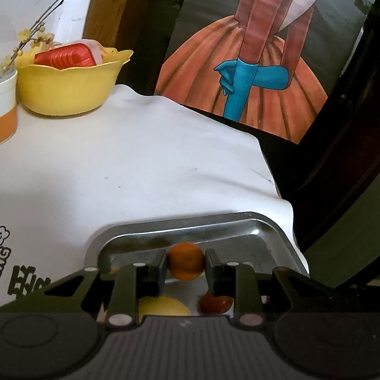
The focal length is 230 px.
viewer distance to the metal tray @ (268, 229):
24 cm
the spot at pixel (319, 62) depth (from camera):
59 cm
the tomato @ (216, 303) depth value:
16 cm
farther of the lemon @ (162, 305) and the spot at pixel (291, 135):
the spot at pixel (291, 135)
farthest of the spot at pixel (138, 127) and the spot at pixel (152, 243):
the spot at pixel (138, 127)
